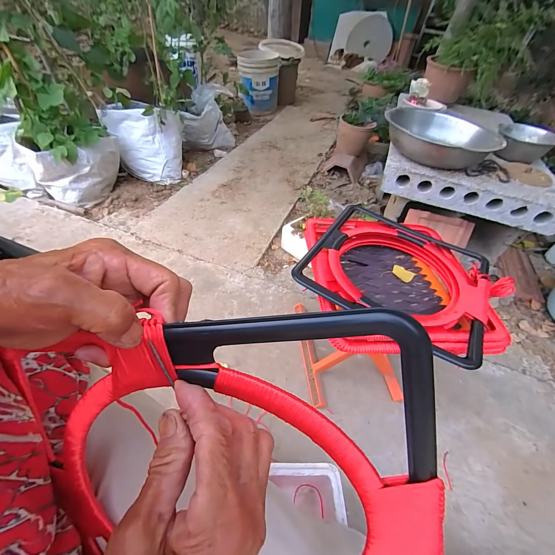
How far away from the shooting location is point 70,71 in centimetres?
123.2

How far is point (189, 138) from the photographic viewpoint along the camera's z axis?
1.690 meters

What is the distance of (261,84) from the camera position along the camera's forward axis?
2117 millimetres

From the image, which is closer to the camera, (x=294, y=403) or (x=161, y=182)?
(x=294, y=403)

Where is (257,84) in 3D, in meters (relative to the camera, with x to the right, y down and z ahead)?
(-0.150, -1.443, 2.140)

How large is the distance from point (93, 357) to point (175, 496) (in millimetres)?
104

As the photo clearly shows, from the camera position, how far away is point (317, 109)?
238.8 centimetres

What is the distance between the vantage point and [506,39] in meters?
1.121

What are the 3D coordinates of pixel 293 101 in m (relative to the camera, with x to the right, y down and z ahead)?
(0.138, -1.511, 2.454)

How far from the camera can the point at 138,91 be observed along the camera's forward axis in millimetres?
1651

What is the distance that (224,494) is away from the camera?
0.133 m

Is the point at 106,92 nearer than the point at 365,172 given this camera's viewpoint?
Yes

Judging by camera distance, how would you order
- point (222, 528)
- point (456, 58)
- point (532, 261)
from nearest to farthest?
point (222, 528), point (456, 58), point (532, 261)

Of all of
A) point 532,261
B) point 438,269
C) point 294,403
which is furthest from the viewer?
point 532,261

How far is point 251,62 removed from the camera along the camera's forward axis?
2054 millimetres

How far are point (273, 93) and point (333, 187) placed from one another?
1118 millimetres

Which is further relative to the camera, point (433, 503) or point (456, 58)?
point (456, 58)

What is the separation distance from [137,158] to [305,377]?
128.0cm

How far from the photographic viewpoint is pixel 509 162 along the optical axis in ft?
2.867

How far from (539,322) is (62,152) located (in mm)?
1955

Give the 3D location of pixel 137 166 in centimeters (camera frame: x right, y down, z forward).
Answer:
(-69.0, -54.7, 139.8)

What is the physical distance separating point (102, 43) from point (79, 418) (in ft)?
5.386

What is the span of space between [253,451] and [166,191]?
142.8 centimetres
